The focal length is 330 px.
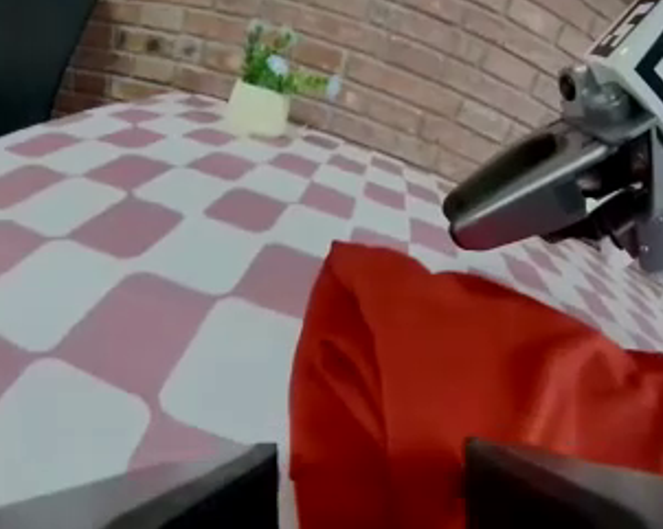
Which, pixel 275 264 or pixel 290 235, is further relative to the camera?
pixel 290 235

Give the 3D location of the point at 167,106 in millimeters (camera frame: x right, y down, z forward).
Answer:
(-298, -285, 553)

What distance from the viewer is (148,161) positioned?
1.154 feet

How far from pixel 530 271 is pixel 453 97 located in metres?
0.406

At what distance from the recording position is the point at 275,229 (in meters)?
0.307

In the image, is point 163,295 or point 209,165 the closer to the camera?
point 163,295

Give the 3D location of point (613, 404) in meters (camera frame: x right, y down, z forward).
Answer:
(0.150, 0.075, 0.131)

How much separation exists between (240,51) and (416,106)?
382 mm

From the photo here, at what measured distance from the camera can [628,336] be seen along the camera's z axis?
0.353 meters

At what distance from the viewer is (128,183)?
0.302 meters

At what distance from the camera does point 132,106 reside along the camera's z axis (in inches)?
19.99

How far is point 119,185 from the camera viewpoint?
29.3 centimetres

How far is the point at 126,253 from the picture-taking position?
22.2 cm

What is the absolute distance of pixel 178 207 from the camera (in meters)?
0.291

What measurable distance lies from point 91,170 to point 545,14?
792mm

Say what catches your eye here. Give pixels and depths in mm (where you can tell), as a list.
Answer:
- small potted plant (257, 88): 494 mm
- black office chair (23, 12)

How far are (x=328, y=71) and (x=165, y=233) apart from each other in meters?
0.540

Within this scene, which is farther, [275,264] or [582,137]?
[275,264]
